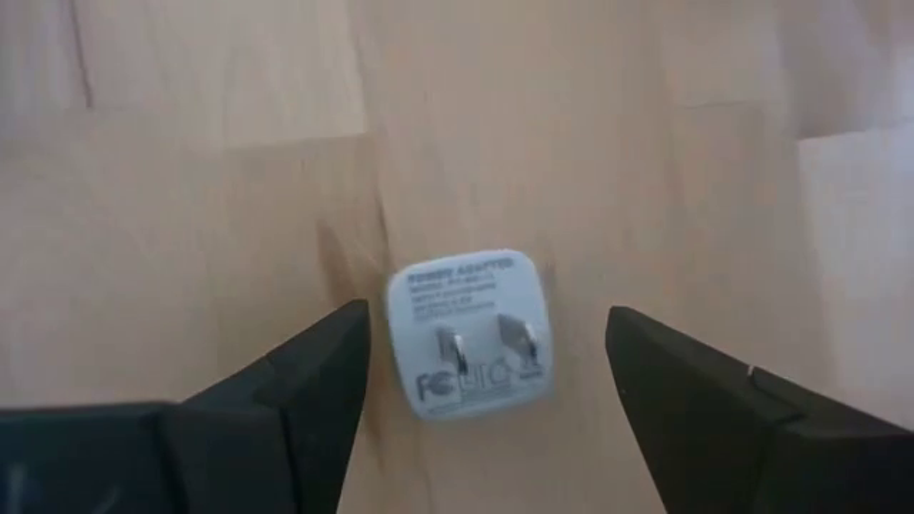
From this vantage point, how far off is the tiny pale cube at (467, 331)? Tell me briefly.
92 mm, roughly.
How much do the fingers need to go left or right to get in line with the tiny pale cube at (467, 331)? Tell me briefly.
Something like 8 mm to the left.
